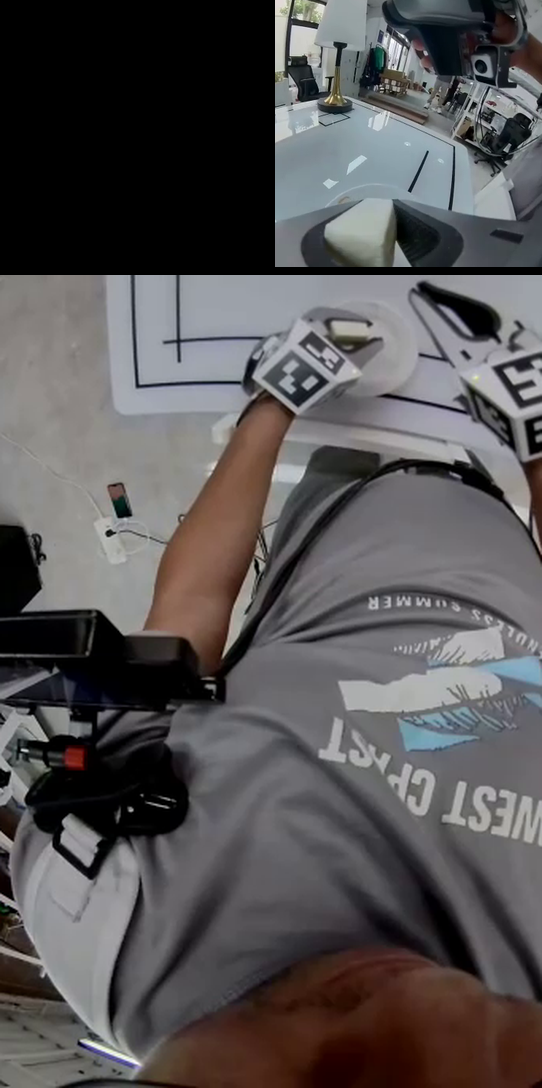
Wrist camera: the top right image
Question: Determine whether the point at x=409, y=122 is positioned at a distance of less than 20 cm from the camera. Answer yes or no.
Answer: no

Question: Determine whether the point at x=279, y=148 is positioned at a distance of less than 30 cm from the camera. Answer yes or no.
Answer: yes

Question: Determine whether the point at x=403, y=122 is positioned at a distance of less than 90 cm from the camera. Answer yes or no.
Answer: yes

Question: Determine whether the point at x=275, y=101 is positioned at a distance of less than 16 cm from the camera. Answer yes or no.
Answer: no

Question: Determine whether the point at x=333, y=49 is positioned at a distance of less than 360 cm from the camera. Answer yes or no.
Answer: yes

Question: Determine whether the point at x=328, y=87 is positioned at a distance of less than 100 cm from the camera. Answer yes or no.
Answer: no

